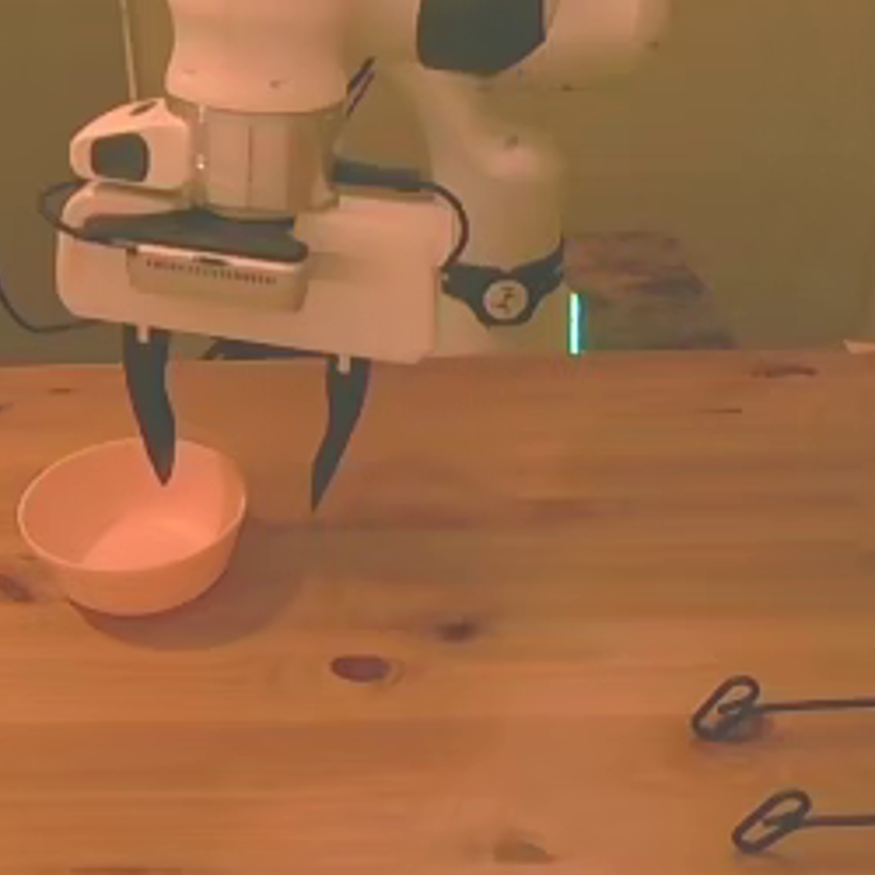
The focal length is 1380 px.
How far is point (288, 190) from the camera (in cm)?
65.1
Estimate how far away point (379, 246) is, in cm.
67.1
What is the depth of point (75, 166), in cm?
67.5
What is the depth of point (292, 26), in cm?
61.4
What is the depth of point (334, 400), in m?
0.723
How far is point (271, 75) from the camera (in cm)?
62.5
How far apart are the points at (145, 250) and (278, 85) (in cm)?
12.0
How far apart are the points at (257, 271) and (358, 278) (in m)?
0.051
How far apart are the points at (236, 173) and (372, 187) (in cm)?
7.1
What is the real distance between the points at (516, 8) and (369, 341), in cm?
17.3
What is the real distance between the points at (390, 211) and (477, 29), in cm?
9.5
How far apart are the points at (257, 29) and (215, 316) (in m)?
0.153
